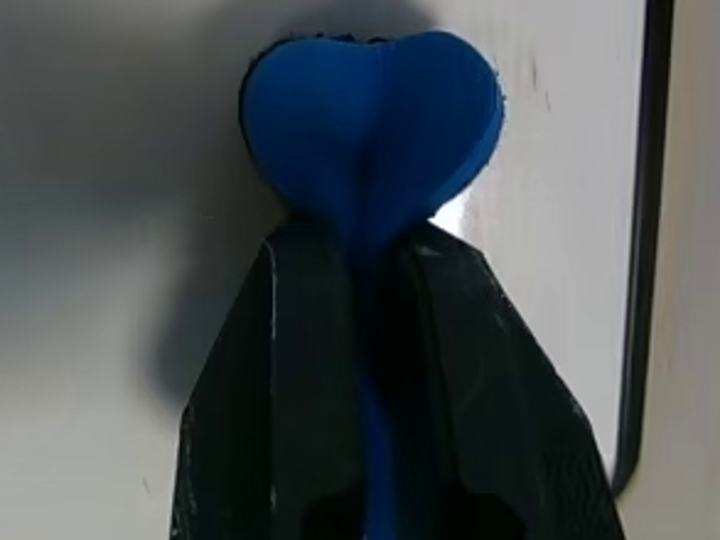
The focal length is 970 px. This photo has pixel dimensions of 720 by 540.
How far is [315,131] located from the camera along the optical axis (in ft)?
0.384

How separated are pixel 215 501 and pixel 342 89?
5.5cm

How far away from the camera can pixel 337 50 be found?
4.67 inches

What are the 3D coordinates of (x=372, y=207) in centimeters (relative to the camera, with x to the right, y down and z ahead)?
(0.1, -0.8, 11.7)

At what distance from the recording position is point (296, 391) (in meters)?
0.088

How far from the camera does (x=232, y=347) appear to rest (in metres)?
0.097

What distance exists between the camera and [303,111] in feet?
0.386

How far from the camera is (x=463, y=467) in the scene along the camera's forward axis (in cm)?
8.4

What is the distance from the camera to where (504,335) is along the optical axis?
0.322ft

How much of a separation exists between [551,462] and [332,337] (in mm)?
23

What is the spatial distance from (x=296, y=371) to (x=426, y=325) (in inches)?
0.59

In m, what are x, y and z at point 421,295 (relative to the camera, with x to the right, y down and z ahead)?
(0.006, 0.003, 0.101)

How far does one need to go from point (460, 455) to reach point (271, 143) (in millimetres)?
51

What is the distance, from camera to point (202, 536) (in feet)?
0.259

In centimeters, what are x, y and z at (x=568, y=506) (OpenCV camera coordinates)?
(1.7, 1.9, 8.2)

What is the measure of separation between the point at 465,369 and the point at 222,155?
0.166 feet

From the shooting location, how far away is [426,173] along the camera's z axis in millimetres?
115
